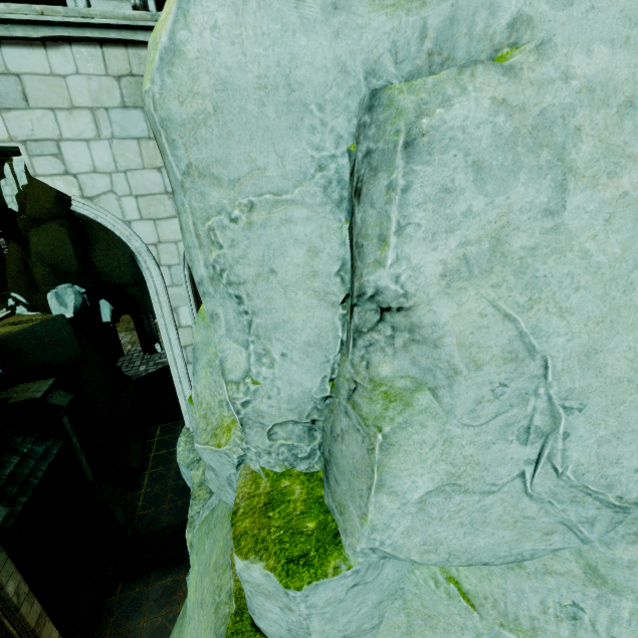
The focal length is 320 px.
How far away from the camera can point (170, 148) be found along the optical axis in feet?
4.80

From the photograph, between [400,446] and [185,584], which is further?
[185,584]

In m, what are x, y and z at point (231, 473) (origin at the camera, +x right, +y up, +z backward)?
(-0.59, -1.04, -2.17)

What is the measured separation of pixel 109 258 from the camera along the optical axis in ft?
55.8

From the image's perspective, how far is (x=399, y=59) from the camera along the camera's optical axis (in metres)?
1.26

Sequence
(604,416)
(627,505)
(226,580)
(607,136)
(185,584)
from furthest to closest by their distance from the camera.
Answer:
(185,584), (226,580), (627,505), (604,416), (607,136)

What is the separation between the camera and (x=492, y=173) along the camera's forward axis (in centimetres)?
115

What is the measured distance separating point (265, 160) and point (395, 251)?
0.73 metres

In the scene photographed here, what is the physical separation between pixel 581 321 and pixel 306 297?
1159 mm

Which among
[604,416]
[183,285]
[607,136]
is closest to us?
[607,136]

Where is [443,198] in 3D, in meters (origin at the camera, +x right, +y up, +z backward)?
(0.46, 0.44, -1.18)

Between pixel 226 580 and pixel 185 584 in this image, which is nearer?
pixel 226 580

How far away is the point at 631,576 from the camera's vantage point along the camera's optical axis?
5.09ft

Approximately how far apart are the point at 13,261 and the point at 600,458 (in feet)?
74.5

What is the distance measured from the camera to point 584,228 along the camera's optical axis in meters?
1.20

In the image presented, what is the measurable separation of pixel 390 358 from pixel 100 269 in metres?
19.9

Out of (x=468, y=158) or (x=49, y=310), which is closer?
(x=468, y=158)

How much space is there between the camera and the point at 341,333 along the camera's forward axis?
164 cm

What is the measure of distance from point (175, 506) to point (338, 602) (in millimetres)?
17228

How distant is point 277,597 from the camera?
5.54ft

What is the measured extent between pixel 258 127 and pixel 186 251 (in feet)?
2.44

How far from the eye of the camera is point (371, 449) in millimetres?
1491

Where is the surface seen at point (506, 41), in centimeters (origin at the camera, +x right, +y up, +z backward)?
(63, 94, -108)
